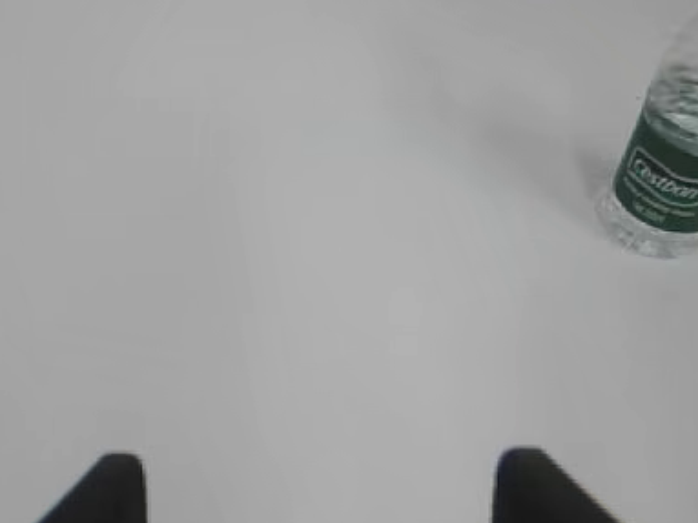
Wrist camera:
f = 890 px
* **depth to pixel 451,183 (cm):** 53.1
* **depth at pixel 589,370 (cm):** 44.7
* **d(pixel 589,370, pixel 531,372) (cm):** 2.9
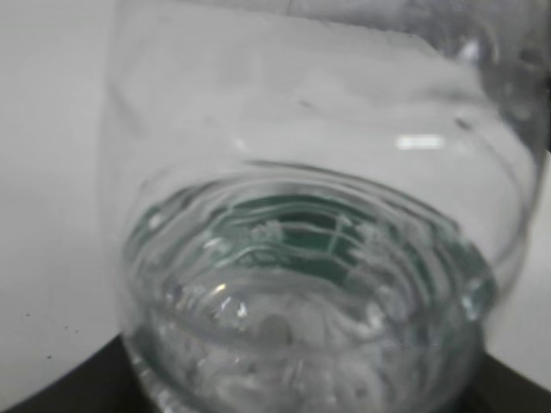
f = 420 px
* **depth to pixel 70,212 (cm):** 21.6
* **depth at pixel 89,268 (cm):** 18.9
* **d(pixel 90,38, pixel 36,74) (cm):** 10.2
